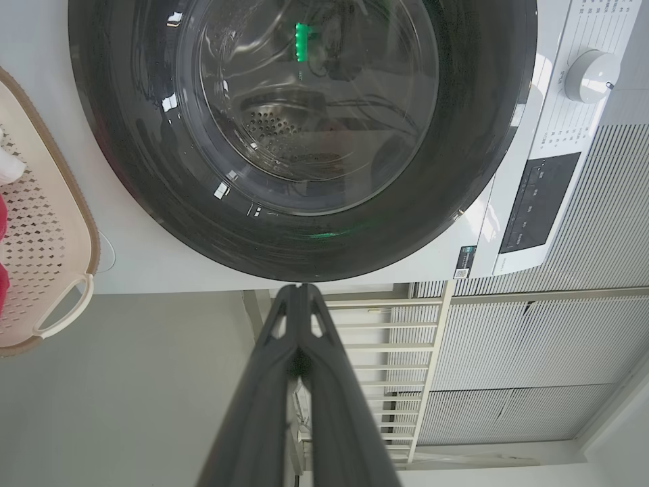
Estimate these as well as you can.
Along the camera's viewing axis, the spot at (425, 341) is 2.054 meters out.
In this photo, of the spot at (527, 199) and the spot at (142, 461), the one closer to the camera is the spot at (527, 199).
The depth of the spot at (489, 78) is 0.357 meters.
